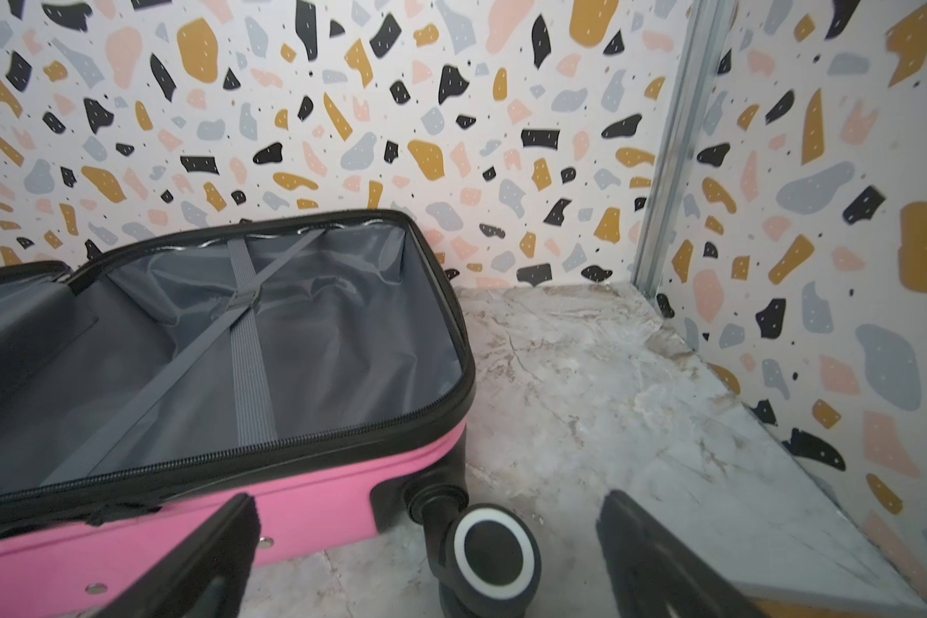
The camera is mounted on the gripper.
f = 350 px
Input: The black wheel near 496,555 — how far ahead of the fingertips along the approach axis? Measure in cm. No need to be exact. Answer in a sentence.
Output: Depth-wise, along the approach, the black wheel near 496,555 lies in front of the fingers by 6cm.
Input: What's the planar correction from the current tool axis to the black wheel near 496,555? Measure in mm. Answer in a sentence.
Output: In gripper coordinates, pointing the fingers straight at the black wheel near 496,555 calls for a shift of 36mm to the right and 115mm down.
